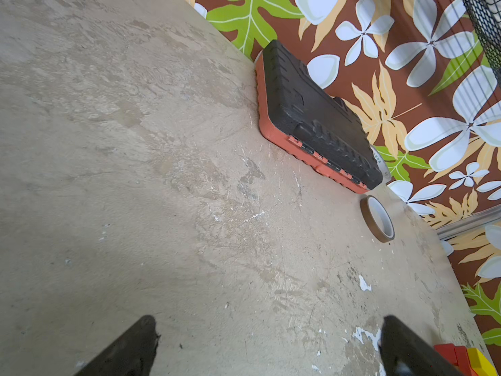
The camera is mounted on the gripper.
the on-screen vertical direction for getting the yellow block at (483, 367) to the tape roll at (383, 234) is up
The side of the image the tape roll must move toward to reach the yellow block at (483, 367) is the right.
